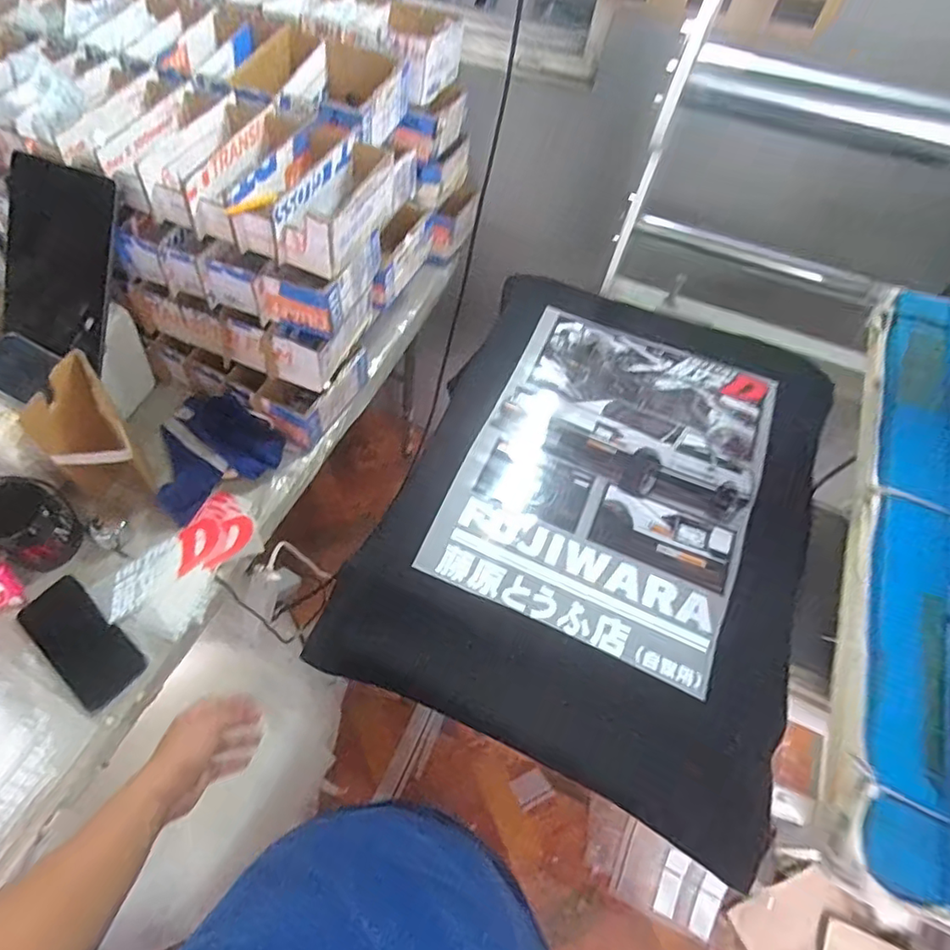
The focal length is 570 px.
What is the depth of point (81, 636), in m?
0.686
